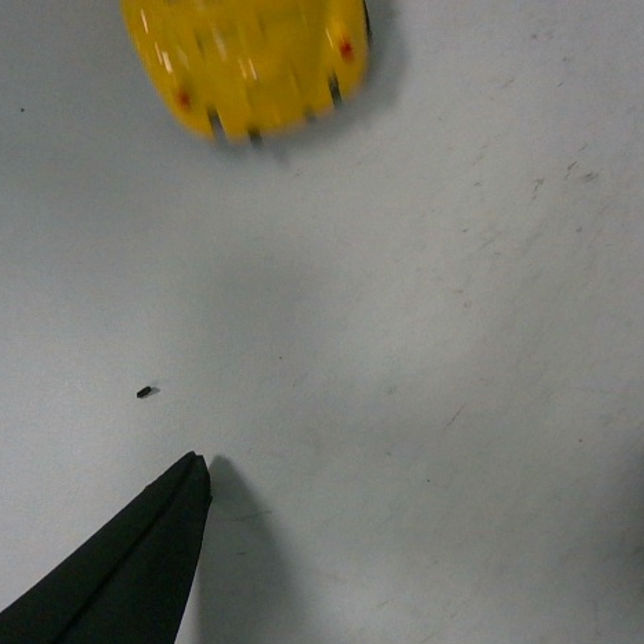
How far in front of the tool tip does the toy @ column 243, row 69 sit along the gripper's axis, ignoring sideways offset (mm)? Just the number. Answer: 38
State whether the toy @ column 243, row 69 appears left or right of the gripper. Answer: left
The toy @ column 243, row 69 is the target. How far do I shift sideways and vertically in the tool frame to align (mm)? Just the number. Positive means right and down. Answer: [-30, -62]
